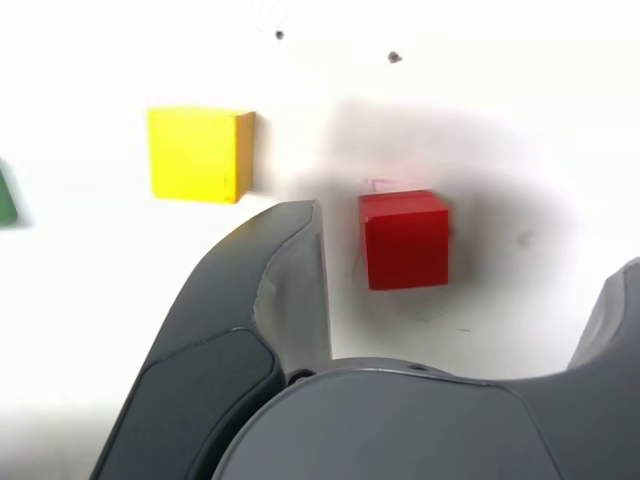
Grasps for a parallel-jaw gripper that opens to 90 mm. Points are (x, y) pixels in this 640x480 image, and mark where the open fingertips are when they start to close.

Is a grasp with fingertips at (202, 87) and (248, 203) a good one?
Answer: Yes

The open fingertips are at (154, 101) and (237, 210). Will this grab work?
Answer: Yes

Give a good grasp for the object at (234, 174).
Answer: [[206, 76], [227, 215]]

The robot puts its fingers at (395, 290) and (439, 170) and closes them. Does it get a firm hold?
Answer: Yes

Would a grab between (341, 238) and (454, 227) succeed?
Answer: Yes

